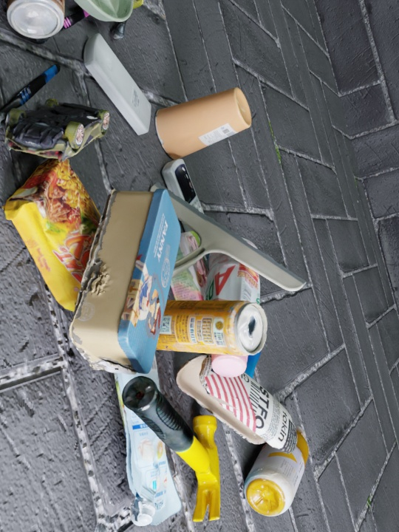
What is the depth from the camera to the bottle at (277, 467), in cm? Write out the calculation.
Edge pixels: (297, 429), (264, 516)
Physical size across the view ~ 13.5 cm
Size in the image = sqrt((297 - 264)**2 + (516 - 429)**2) = 93 px
Focal length ~ 680 px
Depth = focal length * physical size / size in the image = 680 * 13.5 / 93 = 98.7 cm
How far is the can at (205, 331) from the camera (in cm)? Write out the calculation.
Edge pixels: (161, 323), (267, 328)
Physical size across the view ~ 11.8 cm
Size in the image = sqrt((267 - 161)**2 + (328 - 323)**2) = 106 px
Depth = focal length * physical size / size in the image = 680 * 11.8 / 106 = 75.7 cm
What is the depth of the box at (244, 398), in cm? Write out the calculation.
Edge pixels: (187, 363), (295, 448)
Physical size across the view ~ 16.8 cm
Size in the image = sqrt((295 - 187)**2 + (448 - 363)**2) = 137 px
Depth = focal length * physical size / size in the image = 680 * 16.8 / 137 = 83.4 cm
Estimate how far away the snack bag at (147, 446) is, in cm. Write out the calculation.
Edge pixels: (138, 374), (157, 525)
Physical size across the view ~ 15.7 cm
Size in the image = sqrt((157 - 138)**2 + (525 - 374)**2) = 152 px
Depth = focal length * physical size / size in the image = 680 * 15.7 / 152 = 70.2 cm
